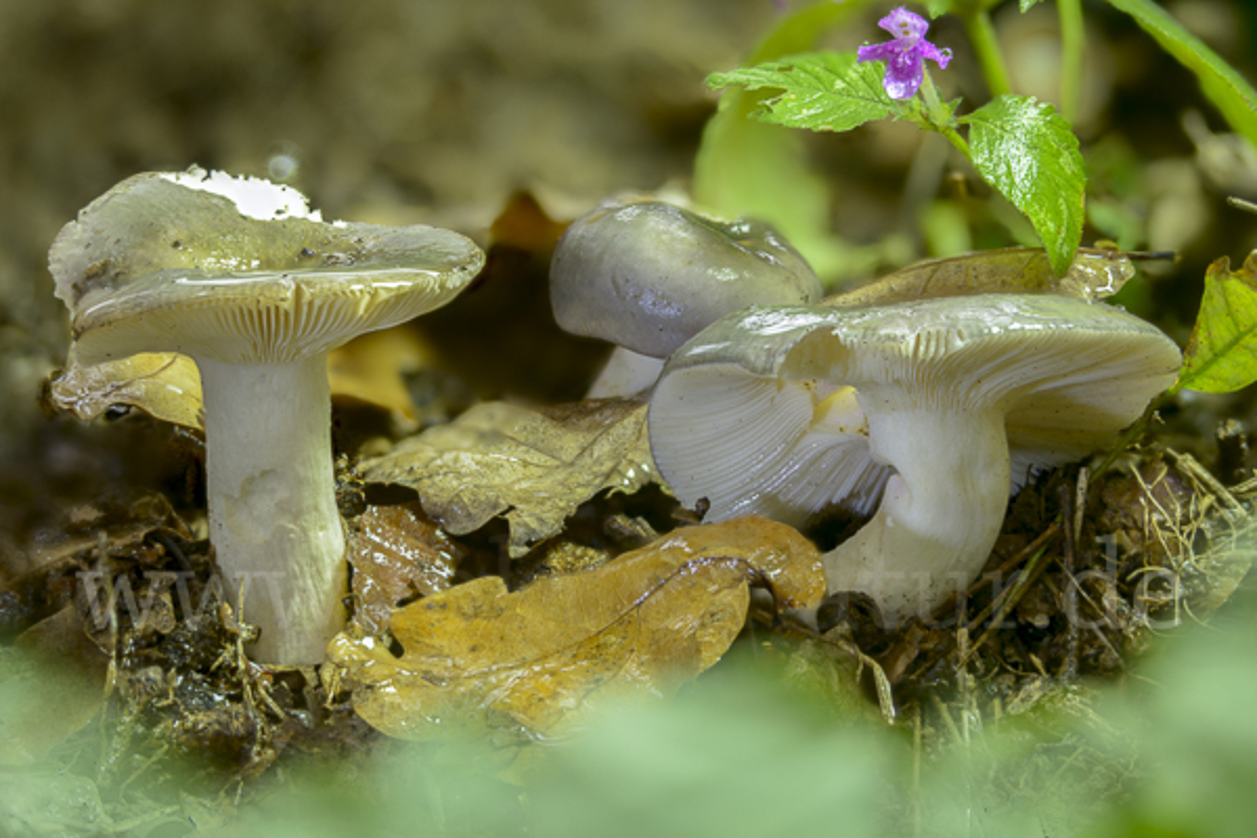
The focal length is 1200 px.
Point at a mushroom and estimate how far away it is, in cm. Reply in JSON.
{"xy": [901, 424], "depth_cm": 20.5}
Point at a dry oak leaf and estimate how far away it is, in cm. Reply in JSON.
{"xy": [572, 635], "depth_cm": 19.3}
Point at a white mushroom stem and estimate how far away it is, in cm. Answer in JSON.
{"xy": [275, 501], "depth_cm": 20.5}
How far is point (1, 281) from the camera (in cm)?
28.6
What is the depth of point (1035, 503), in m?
0.224
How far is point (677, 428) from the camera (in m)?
0.224
